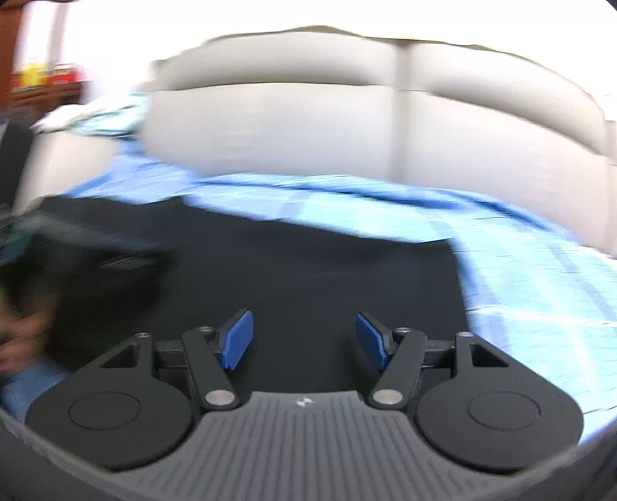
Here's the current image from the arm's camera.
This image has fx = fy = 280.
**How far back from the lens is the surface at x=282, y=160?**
About 550 mm

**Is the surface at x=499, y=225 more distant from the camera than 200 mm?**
Yes

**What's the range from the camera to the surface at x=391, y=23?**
About 494 mm

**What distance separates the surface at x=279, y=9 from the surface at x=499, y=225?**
About 695 mm

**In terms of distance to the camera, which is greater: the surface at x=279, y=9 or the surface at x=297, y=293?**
The surface at x=279, y=9

